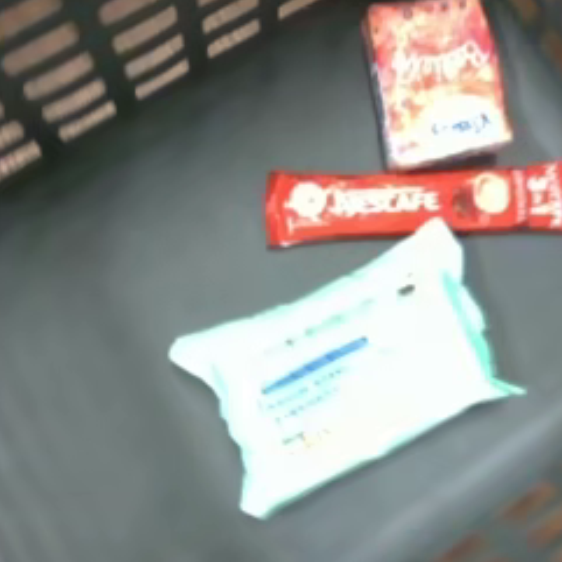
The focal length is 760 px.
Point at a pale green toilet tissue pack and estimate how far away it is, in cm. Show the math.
Pixel: (353, 367)
Edge pixels: (228, 425), (477, 308)
Apparent size = sqrt((477 - 228)^2 + (425 - 308)^2) = 275 px
Real size ≈ 11.9 cm
Depth = focal length * real size / apparent size = 760 * 11.9 / 275 = 32.9 cm
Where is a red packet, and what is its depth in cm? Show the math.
Pixel: (430, 40)
Edge pixels: (424, 1), (451, 159)
Apparent size = sqrt((451 - 424)^2 + (159 - 1)^2) = 160 px
Real size ≈ 7.4 cm
Depth = focal length * real size / apparent size = 760 * 7.4 / 160 = 35.1 cm
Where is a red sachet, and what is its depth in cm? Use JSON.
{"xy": [539, 199], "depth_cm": 34.8}
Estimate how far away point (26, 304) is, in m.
0.329
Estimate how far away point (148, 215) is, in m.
0.339
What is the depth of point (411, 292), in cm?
32.9
